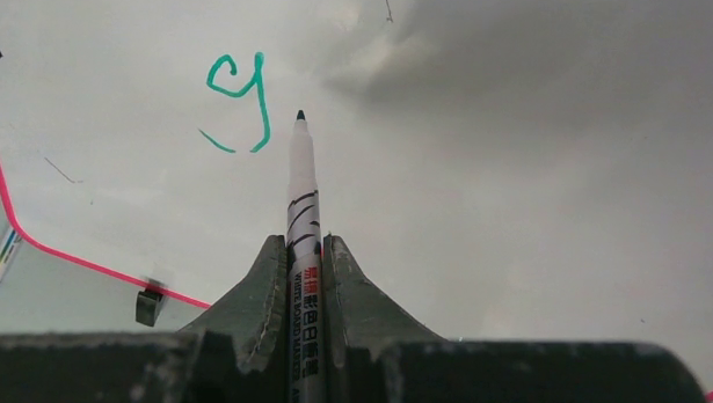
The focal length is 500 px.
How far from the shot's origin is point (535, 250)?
0.238 meters

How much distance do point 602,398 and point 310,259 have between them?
0.087m

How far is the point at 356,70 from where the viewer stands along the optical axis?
0.190 meters

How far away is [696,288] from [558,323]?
0.063m

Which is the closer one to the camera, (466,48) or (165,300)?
(466,48)

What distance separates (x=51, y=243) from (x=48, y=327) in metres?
0.068

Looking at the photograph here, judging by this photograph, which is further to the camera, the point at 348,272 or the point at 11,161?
the point at 11,161

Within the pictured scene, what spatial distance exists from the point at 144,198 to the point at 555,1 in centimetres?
21.3

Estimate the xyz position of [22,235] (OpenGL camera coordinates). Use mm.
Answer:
(-218, -23, -305)

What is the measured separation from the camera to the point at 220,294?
12.34 inches

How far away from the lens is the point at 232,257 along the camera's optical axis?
0.283m

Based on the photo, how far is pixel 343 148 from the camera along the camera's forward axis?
216mm

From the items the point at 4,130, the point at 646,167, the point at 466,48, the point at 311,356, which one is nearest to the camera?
the point at 311,356

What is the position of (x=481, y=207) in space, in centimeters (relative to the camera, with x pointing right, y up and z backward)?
(5.5, -0.3, -22.6)

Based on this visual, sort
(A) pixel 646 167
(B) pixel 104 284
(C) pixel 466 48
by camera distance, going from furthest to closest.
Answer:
(B) pixel 104 284 > (A) pixel 646 167 > (C) pixel 466 48

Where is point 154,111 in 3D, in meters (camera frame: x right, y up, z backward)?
(-0.092, 0.041, -0.218)

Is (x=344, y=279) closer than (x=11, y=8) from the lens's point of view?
Yes

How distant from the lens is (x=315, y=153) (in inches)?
8.67

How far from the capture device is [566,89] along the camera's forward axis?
7.23 inches

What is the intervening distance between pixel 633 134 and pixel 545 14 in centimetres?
6.0

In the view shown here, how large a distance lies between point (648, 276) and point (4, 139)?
1.072 feet

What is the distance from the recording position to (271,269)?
10.9cm

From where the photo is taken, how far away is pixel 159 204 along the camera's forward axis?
261 mm
